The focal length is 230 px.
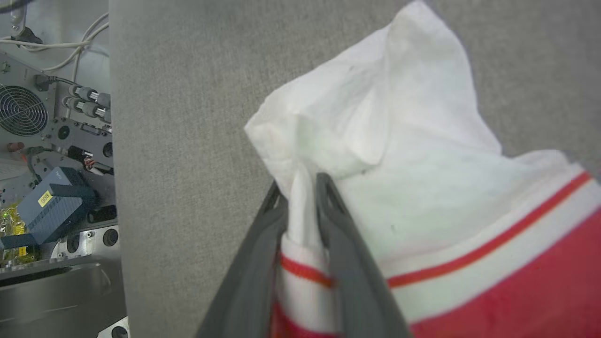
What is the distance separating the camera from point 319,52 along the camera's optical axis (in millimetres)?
124

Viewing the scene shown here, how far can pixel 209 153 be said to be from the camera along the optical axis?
13.0 centimetres

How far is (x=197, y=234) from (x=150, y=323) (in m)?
0.062

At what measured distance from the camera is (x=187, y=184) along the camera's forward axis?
0.433ft

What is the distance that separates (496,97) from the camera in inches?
4.17

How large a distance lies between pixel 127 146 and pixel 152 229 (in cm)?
5.8

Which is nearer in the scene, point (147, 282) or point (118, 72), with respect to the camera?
point (147, 282)

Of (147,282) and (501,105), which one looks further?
(147,282)

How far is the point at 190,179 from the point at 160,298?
7.1 centimetres

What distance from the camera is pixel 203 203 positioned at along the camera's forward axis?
0.418 feet

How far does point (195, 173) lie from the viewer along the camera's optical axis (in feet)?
0.430

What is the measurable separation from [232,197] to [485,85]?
13.9 centimetres

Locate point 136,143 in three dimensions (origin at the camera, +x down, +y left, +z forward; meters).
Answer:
(-0.014, 0.106, 0.146)

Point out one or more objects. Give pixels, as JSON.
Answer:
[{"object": "fan", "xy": [21, 110]}, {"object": "white sleeve", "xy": [399, 141]}]

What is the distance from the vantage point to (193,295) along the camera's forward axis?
0.401 ft

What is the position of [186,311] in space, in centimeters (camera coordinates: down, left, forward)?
(8.0, 6.1, 12.2)

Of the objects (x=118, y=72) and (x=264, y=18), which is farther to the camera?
(x=118, y=72)

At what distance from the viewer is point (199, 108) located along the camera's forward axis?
0.446 feet
